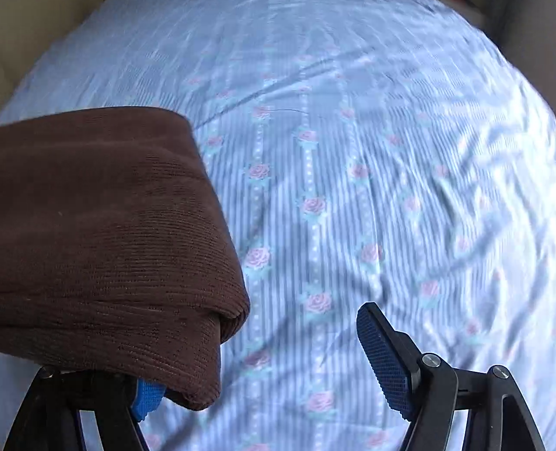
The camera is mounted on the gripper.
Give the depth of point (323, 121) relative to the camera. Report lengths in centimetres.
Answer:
About 29.5 centimetres.
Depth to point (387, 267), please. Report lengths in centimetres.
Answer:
About 22.6 centimetres.
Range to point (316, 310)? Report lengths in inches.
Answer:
About 8.4 inches.
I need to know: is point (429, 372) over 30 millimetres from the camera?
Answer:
Yep.
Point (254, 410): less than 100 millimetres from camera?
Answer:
Nope.
